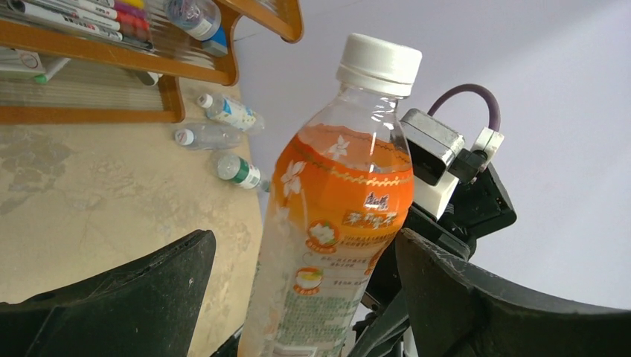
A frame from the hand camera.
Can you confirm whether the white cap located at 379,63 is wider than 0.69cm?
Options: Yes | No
Yes

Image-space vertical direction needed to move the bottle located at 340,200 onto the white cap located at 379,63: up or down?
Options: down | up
up

